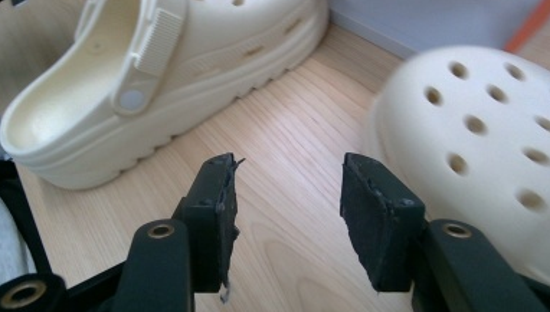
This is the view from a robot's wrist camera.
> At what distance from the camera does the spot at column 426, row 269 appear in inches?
2.8
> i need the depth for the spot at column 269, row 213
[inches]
7.9
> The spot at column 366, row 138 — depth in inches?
8.0
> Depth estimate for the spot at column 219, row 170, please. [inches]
3.7
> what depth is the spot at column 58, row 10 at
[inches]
14.7
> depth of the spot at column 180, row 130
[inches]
9.3
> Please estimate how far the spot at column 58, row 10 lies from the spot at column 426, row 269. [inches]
18.5
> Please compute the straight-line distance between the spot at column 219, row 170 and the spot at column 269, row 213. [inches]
4.4
